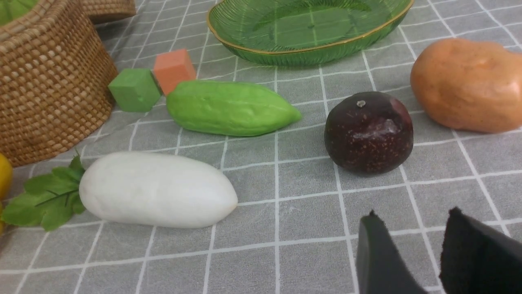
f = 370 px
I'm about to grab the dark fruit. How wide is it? about 6.2 centimetres
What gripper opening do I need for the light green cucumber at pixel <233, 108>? about 4.7 centimetres
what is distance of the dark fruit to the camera about 25.3 centimetres
